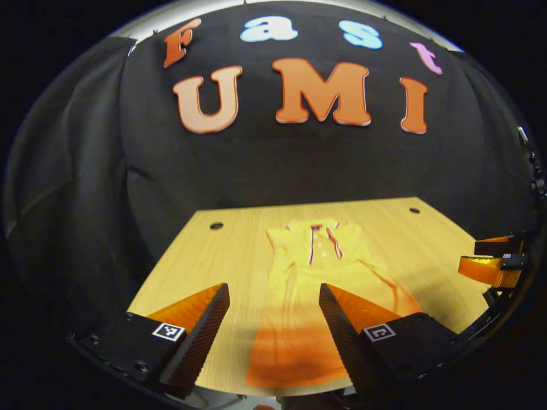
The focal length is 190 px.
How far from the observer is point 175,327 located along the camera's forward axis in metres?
0.06

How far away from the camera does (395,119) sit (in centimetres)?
53.2

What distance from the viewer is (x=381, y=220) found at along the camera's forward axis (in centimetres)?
55.9

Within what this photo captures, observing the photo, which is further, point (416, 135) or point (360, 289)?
point (416, 135)

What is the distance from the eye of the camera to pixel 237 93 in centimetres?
56.3

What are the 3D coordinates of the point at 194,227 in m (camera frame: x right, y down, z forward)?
(-0.314, 0.100, 0.672)

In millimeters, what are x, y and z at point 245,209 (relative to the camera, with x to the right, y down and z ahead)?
(-121, 21, 791)

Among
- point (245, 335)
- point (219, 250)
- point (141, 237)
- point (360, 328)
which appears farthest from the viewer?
point (141, 237)

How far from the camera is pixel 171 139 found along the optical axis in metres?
0.64

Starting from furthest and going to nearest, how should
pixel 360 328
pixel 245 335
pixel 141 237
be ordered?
1. pixel 141 237
2. pixel 245 335
3. pixel 360 328

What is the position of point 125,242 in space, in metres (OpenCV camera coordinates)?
(-0.709, 0.199, 0.642)

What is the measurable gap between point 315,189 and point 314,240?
316 mm

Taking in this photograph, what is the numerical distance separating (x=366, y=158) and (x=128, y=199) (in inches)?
44.49

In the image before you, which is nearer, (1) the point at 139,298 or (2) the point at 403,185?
(1) the point at 139,298

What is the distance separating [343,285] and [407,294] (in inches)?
5.90

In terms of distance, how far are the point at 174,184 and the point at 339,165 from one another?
728 millimetres

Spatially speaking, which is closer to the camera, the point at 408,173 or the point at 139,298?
the point at 139,298

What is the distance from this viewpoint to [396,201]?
0.68 m

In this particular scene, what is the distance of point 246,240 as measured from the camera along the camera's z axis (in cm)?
56.9

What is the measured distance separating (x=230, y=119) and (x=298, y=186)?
41.5cm

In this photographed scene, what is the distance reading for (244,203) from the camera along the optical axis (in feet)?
2.58

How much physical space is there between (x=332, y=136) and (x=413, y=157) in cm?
38.1

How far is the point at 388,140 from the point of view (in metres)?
0.59
